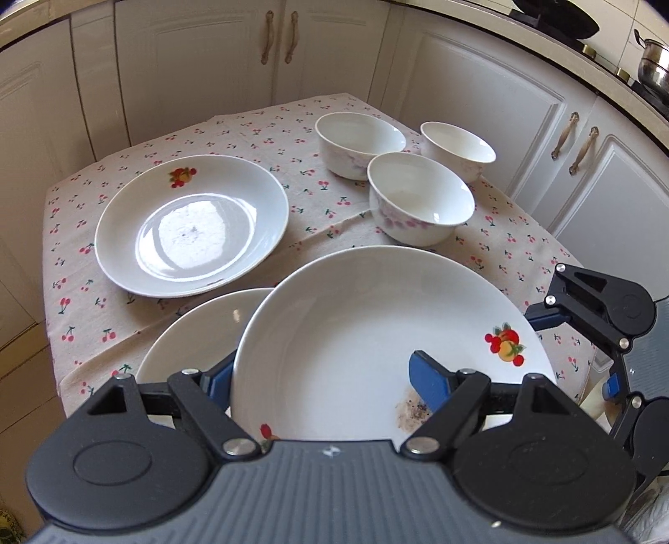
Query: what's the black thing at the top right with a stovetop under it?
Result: a black pan
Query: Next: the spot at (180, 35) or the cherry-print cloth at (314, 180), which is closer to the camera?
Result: the cherry-print cloth at (314, 180)
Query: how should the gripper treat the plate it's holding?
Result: grip gently, keep it level
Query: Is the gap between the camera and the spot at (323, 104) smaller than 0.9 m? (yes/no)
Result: yes
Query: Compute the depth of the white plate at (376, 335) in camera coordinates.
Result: 0.168 m
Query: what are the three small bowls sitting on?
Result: The three bowls are on a table covered with a patterned cloth.
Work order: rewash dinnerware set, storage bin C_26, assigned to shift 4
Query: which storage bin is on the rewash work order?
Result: C_26
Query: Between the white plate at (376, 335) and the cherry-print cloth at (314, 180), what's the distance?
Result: 0.233 m
